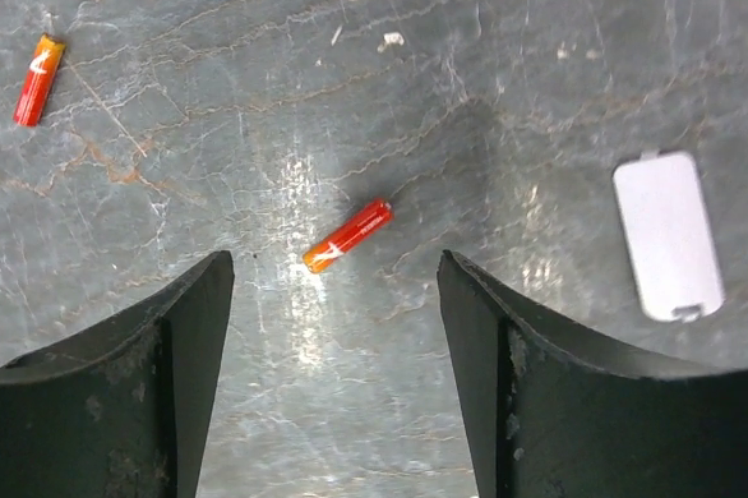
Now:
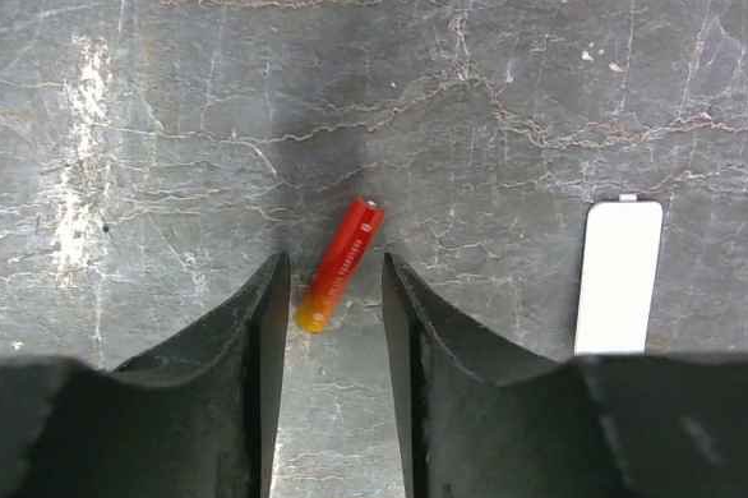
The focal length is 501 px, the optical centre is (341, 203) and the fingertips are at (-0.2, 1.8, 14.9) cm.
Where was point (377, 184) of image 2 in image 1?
[422, 191]
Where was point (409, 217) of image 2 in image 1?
[453, 211]
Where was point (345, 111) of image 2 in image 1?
[384, 146]
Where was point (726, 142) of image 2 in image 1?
[741, 83]
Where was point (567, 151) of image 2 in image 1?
[572, 131]
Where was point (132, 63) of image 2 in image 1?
[250, 150]
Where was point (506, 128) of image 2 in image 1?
[511, 126]
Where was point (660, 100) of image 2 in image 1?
[648, 67]
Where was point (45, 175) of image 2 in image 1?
[217, 228]
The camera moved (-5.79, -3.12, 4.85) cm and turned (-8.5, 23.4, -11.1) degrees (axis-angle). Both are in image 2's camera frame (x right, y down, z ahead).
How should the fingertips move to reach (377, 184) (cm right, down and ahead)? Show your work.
Match in image 1: (422, 191)
Lens distortion: small
With the camera's turn undone = (422, 191) rotated by (8.5, -23.4, 11.1) degrees = (223, 110)
Shift in x = 223 - 377 = -154 px
Pixels from centre = 223 - 341 = -118 px
Depth = (focal length · move right - pixels from centre · move ahead) / shift = (501 · (-5.79) - (-118) · 4.85) / (-154) = (-2900.79 - (-572.3)) / (-154) = -2328.49 / (-154) = 15.1 cm
Right of the camera = (x - centre x) · depth / focal length = (377 - 341) · 15.1 / 501 = 1.1 cm
Down from the camera = (y - centre y) · depth / focal length = (184 - 203) · 15.1 / 501 = -0.6 cm
Offset = (right, down, depth) - fingertips = (1.1, -0.6, 15.1) - (-0.2, 1.8, 14.9) = (1.3, -2.4, 0.2) cm
Between the fingers? no
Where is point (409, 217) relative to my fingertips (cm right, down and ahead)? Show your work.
Match in image 1: (453, 211)
Lens distortion: small
With the camera's turn undone = (453, 211) rotated by (8.5, -23.4, 11.1) degrees = (250, 137)
Shift in x = 250 - 409 = -159 px
Pixels from centre = 250 - 341 = -91 px
Depth = (focal length · move right - pixels from centre · move ahead) / shift = (501 · (-5.79) - (-91) · 4.85) / (-159) = (-2900.79 - (-441.35)) / (-159) = -2459.44 / (-159) = 15.5 cm
Right of the camera = (x - centre x) · depth / focal length = (409 - 341) · 15.5 / 501 = 2.1 cm
Down from the camera = (y - centre y) · depth / focal length = (217 - 203) · 15.5 / 501 = 0.4 cm
Offset = (right, down, depth) - fingertips = (2.1, 0.4, 15.5) - (-0.2, 1.8, 14.9) = (2.3, -1.4, 0.6) cm
Between the fingers? maybe
